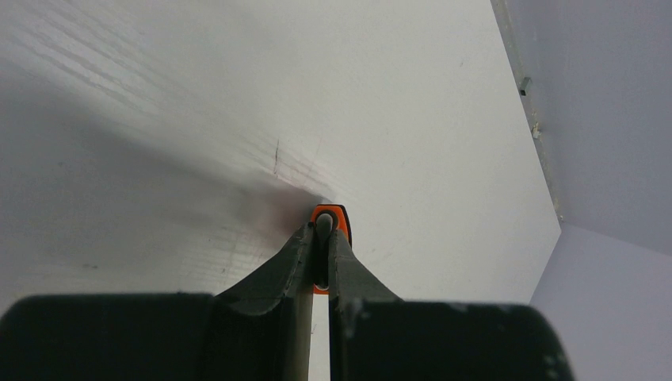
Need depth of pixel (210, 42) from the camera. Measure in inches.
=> It's roughly 5.2 in from the lens.
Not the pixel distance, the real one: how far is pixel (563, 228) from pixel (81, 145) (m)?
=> Roughly 1.054 m in a straight line.
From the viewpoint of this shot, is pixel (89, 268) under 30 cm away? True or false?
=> true
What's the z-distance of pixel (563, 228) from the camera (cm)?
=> Depth: 90.1 cm.
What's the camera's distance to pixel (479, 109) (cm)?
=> It's about 31.5 cm away.
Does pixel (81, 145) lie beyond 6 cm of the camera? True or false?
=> true
